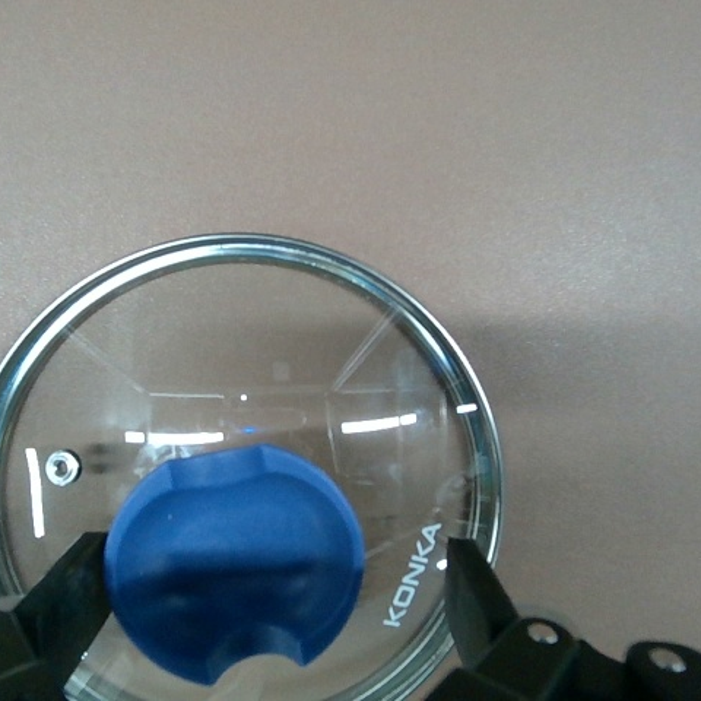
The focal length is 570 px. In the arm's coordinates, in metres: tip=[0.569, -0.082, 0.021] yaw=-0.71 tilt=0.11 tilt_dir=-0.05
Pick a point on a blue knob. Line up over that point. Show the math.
Blue knob: at (234, 561)
Going straight down, the gripper lands at: (280, 570)
Error right in the image ≈ -0.011 m
Error up in the image ≈ 0.016 m
Image right, in the arm's axes = (cos(yaw), sin(yaw)) = (cos(-0.71), sin(-0.71)) = (0.758, -0.652)
Image up, in the arm's axes = (-sin(yaw), cos(yaw)) = (0.652, 0.758)
Move = error right × image right + error up × image up = -0.011 × (0.758, -0.652) + 0.016 × (0.652, 0.758) = (0.002, 0.019) m
Goal = tip + move = (0.569, -0.082) + (0.002, 0.019) = (0.571, -0.063) m
Length of the move = √(0.002² + 0.019²) = 0.019 m
Lined up before the move (within 0.02 m)? 0.019 < 0.02, so yes
